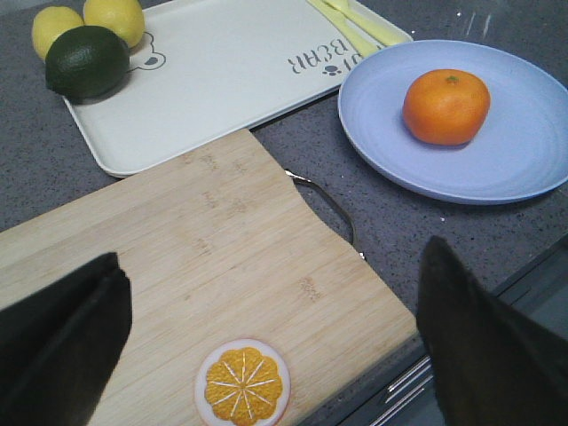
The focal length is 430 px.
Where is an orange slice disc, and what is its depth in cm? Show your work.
Pixel: (243, 377)
Endpoints: (196, 382), (289, 382)
Size in pixels = 289 − 196 = 93 px
True size ≈ 5.8 cm
Distance = focal length × true size / size in pixels = 430 × 5.8 / 93 = 26.8 cm
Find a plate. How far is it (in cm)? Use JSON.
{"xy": [513, 161], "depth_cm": 40.4}
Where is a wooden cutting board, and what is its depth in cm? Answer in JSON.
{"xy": [227, 257], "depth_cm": 32.9}
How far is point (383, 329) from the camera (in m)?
0.293
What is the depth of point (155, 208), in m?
0.359
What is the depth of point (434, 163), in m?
0.405
